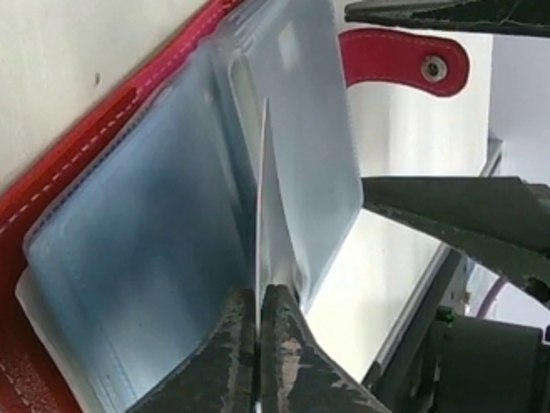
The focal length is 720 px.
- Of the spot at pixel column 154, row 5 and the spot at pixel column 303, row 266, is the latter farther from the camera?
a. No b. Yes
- b
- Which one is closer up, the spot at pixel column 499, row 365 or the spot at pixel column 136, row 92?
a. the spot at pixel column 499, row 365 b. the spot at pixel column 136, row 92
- b
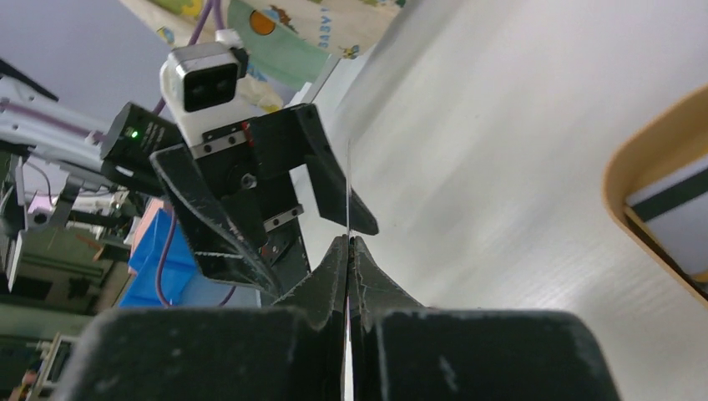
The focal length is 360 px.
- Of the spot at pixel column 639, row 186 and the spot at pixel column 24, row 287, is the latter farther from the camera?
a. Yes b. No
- a
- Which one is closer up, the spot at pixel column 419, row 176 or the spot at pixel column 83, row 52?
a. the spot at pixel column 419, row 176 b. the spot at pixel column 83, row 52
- a
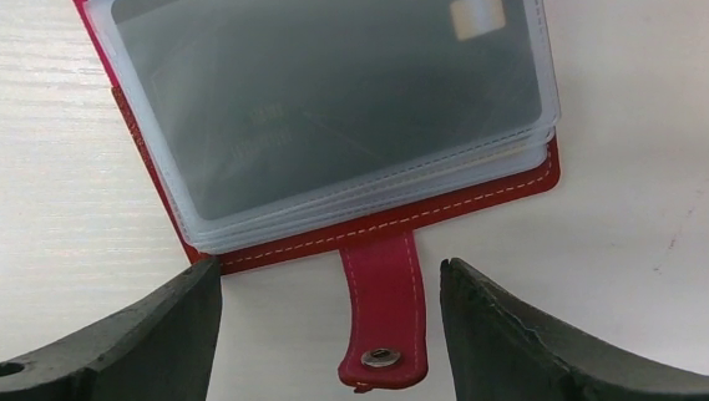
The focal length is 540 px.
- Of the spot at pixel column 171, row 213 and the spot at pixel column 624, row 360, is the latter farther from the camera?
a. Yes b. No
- b
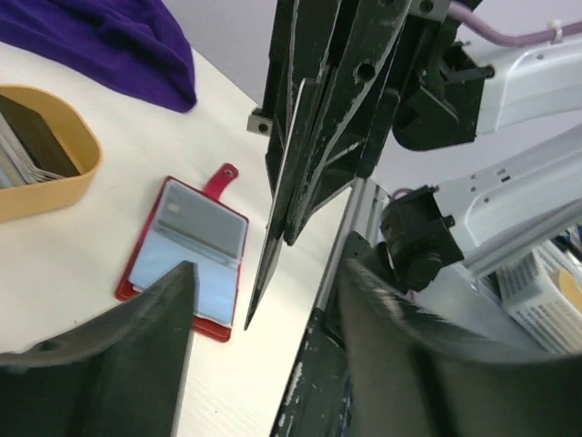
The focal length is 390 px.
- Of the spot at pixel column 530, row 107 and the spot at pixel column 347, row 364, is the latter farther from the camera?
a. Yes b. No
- a
